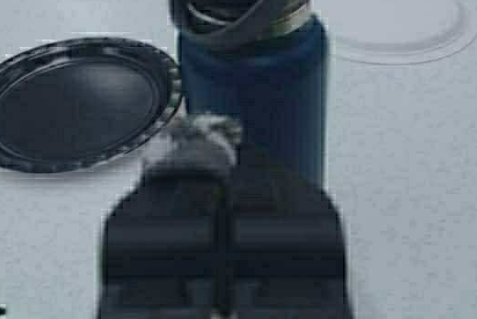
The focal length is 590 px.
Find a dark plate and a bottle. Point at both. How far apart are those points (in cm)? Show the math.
Dark plate: at (73, 104), depth ≈ 57.0 cm
Bottle: at (253, 40), depth ≈ 28.6 cm
Offset in the image plane ≈ 17.3 cm
Depth offset = 57.0 − 28.6 = 28.4 cm
Total distance = √(offset in the image plane² + depth offset²) = √(17.3² + 28.4²) = 33.3 cm
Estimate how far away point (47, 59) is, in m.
0.619
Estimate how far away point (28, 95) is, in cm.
58.1
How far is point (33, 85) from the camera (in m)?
0.594
